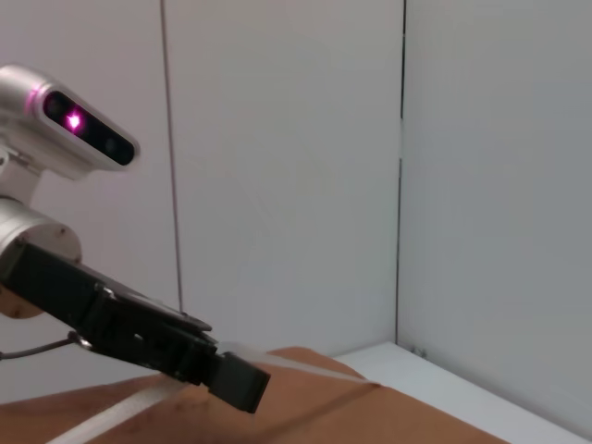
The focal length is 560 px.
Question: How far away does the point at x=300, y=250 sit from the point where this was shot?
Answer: 0.864m

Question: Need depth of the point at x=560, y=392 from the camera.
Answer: 0.725m

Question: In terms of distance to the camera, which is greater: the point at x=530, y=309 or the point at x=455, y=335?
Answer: The point at x=455, y=335

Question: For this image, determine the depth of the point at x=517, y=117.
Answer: 0.739m

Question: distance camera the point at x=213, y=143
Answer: 0.753m

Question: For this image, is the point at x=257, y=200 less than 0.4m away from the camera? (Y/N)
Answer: N

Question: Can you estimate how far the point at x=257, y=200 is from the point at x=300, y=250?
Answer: 0.112m

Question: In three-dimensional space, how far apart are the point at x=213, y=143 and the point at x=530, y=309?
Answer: 0.477m

